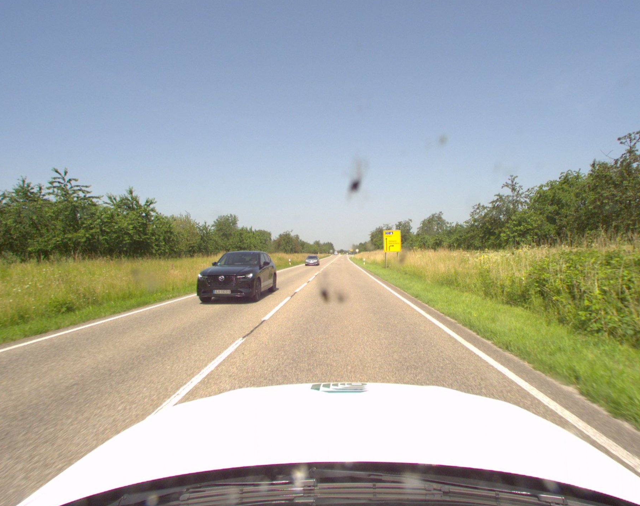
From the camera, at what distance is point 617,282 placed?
6263 millimetres

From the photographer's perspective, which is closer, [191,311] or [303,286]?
[191,311]

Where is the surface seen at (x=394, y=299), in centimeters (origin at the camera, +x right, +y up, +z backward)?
(249, -153, -1141)

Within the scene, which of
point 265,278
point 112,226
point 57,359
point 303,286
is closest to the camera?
point 57,359

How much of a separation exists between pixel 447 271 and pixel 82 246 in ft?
85.0

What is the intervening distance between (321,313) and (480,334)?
396cm

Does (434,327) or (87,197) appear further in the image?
(87,197)

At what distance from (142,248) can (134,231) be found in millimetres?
4170

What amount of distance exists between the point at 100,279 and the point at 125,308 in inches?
138

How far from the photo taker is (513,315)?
25.6 feet

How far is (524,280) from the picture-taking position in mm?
8807

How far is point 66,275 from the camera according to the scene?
42.8 ft

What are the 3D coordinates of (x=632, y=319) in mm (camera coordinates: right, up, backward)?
(5061, -1063, -5377)

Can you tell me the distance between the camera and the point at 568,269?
28.5 feet

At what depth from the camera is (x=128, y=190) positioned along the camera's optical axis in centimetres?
3273

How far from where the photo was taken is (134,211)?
3334 cm

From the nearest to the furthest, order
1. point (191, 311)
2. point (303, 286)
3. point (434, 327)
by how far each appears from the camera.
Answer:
1. point (434, 327)
2. point (191, 311)
3. point (303, 286)

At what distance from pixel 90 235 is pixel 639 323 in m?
31.6

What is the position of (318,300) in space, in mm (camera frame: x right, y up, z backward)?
(-34, -1553, -11570)

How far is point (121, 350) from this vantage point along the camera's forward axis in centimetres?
586

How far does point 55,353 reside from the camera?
5.71 meters

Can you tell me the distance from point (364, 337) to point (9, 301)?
9457 mm

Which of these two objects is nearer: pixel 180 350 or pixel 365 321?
pixel 180 350
